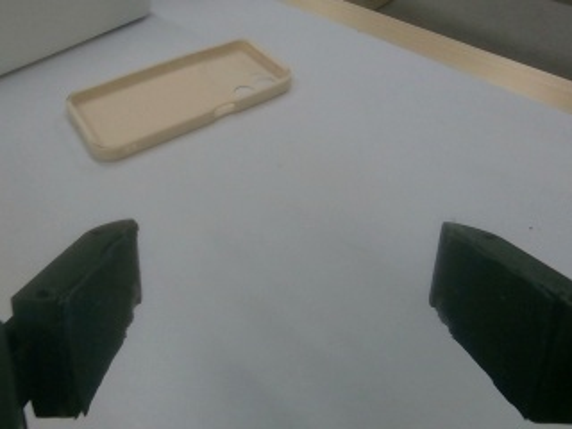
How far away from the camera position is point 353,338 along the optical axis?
0.20 m

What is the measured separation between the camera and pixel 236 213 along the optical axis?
0.24 m

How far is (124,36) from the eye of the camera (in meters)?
0.36

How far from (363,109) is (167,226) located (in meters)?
0.18

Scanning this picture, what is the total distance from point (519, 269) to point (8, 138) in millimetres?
315

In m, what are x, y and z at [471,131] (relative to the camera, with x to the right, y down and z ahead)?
(0.138, -0.063, 0.305)

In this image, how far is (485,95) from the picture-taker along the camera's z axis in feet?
1.10

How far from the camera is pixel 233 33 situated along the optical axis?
14.84 inches

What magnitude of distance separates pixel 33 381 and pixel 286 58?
1.121 feet

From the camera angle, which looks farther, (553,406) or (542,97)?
(542,97)

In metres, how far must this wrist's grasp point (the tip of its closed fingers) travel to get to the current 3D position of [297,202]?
0.14

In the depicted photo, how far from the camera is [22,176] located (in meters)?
0.24

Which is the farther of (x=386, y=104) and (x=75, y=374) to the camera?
(x=386, y=104)

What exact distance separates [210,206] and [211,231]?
0.02 meters

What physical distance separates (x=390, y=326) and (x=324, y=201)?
0.09m

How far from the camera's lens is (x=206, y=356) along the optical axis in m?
0.18

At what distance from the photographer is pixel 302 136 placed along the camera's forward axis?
28.8 cm

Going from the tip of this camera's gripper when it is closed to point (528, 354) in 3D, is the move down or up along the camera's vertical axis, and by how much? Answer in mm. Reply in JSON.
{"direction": "down", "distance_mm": 19}

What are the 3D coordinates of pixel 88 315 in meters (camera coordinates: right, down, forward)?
(-0.036, 0.018, 0.068)

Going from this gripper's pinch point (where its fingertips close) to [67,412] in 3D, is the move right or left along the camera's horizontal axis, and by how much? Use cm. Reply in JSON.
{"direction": "left", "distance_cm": 3.7}

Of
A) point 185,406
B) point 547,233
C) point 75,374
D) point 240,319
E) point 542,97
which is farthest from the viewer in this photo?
point 542,97

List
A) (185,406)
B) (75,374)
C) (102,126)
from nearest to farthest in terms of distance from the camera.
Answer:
(75,374) < (185,406) < (102,126)

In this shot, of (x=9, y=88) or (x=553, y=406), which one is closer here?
(x=553, y=406)

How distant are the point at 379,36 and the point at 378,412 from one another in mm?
391

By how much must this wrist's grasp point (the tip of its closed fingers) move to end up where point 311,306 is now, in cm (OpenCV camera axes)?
(1.5, 4.1, 9.2)

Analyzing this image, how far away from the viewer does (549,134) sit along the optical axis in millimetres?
308

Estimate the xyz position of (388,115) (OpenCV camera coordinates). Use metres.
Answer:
(0.079, -0.078, 0.312)
